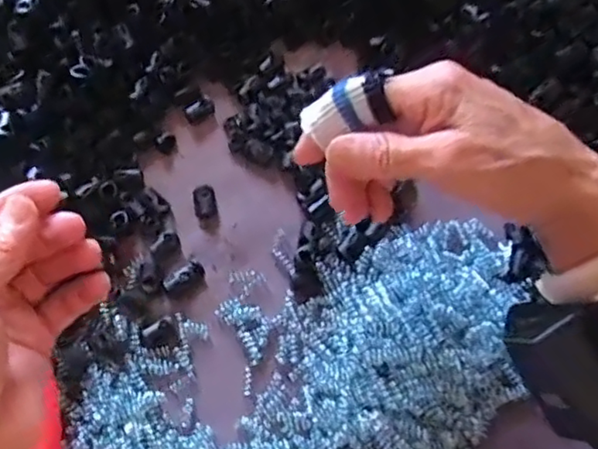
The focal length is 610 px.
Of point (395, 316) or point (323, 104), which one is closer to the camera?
point (323, 104)

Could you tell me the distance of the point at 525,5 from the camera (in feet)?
1.410

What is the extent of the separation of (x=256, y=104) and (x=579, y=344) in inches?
9.45

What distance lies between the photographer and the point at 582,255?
0.301 meters

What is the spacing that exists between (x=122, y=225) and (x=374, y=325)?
0.167 m

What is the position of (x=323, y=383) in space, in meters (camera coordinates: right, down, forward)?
(0.012, 0.095, 0.369)

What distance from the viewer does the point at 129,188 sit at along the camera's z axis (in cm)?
38.3

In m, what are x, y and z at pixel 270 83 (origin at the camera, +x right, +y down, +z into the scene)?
(-0.022, -0.097, 0.425)

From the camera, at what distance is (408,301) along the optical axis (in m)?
0.386

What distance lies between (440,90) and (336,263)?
0.470 ft

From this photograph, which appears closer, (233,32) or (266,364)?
(266,364)

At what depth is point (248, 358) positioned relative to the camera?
0.371 m

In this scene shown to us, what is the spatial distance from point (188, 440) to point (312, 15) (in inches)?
11.59

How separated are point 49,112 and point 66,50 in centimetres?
4.4

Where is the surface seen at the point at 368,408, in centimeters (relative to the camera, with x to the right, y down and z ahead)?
(3.8, 10.6, 36.2)

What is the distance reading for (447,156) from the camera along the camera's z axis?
0.914ft

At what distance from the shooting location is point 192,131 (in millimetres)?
410

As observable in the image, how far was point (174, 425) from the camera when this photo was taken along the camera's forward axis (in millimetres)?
349

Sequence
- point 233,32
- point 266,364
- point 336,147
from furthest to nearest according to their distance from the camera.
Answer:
point 233,32
point 266,364
point 336,147

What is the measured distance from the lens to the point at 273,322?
38.0 centimetres

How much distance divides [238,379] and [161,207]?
11.9 cm

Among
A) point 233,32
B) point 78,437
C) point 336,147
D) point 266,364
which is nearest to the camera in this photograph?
point 336,147

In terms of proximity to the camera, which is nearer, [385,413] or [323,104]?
[323,104]
